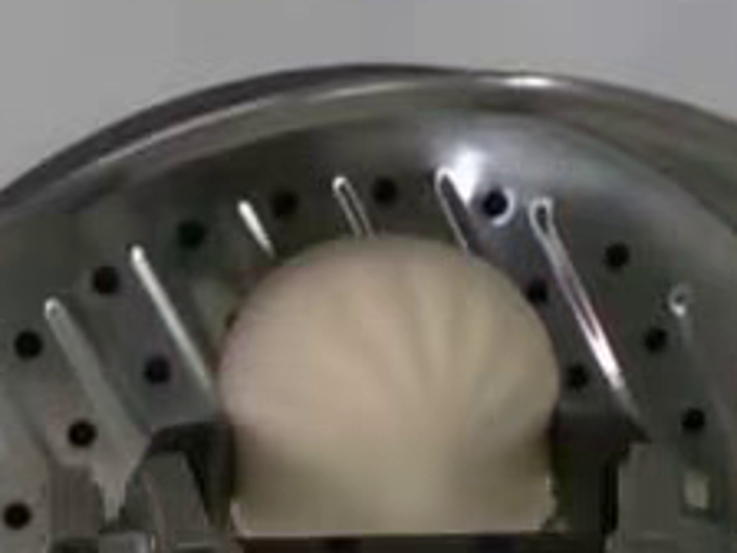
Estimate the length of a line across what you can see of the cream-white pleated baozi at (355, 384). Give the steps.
Physical size ~ 7.4 cm
Edge pixels: (218, 387), (557, 380)
Apparent size = sqrt((557 - 218)**2 + (387 - 380)**2) = 339 px
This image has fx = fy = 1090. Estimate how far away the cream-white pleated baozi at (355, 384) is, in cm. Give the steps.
Depth = focal length * physical size / apparent size = 1090 * 7.4 / 339 = 23.8 cm
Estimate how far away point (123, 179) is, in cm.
21.3
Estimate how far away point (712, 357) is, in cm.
27.8
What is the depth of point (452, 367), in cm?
23.1
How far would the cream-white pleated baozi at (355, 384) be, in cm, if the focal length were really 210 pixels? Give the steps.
Depth = focal length * physical size / apparent size = 210 * 7.4 / 339 = 4.6 cm
